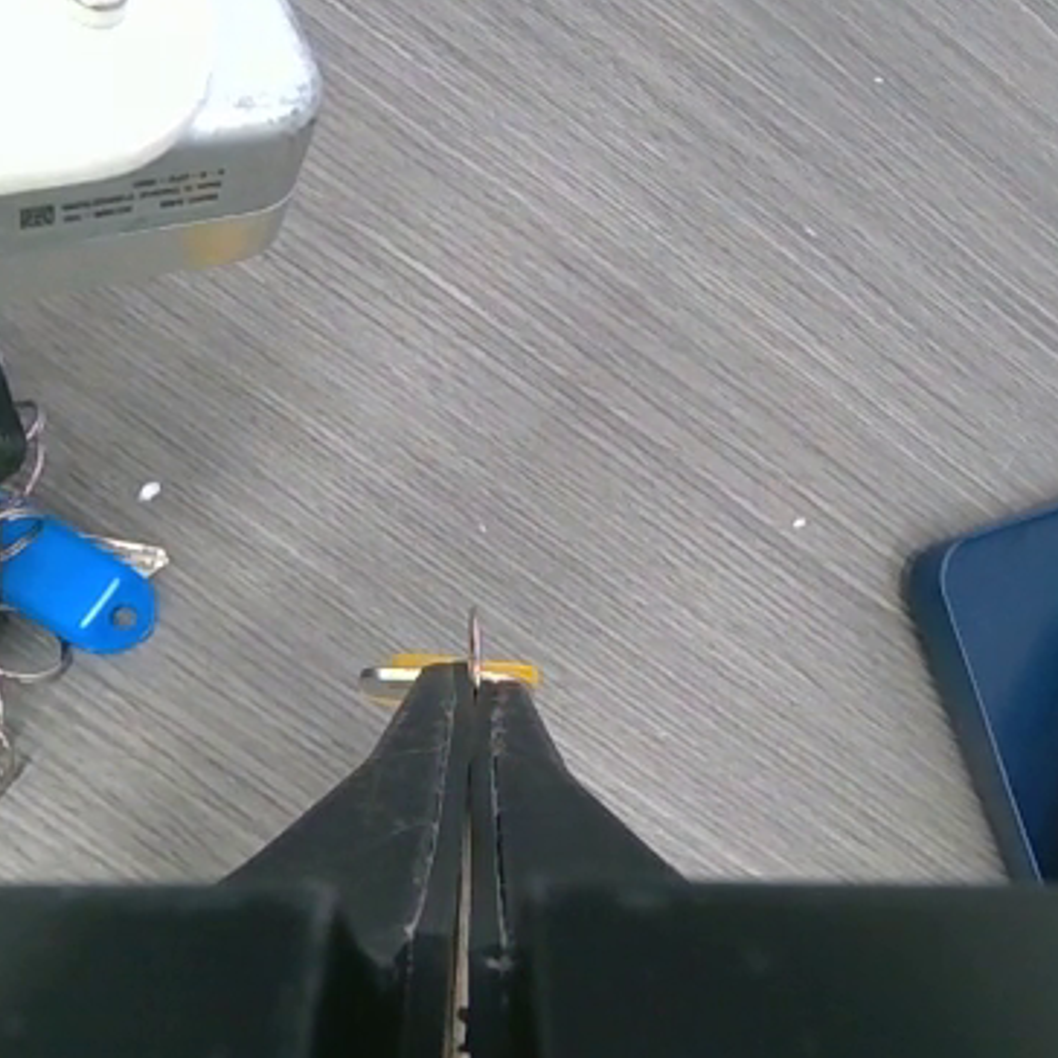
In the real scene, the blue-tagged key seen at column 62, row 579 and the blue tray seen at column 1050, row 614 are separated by 26.5cm, point to point.
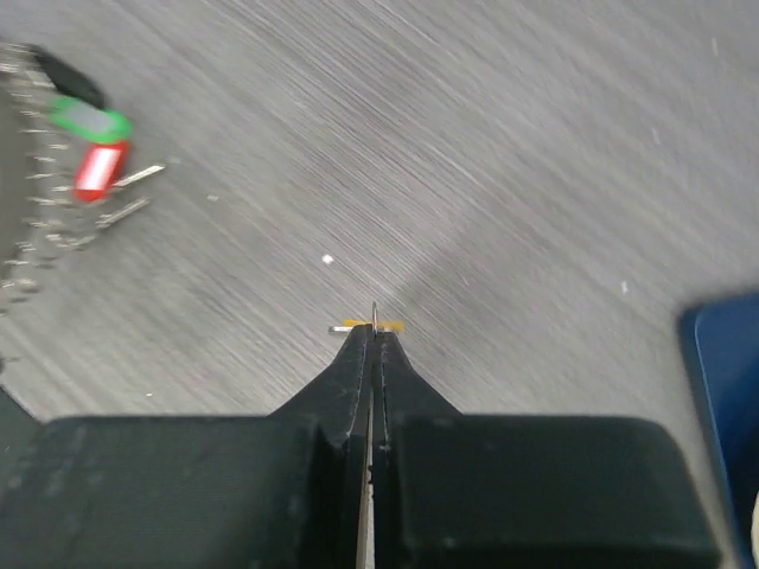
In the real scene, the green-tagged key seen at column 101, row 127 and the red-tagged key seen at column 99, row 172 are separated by 3.0cm, point to point.
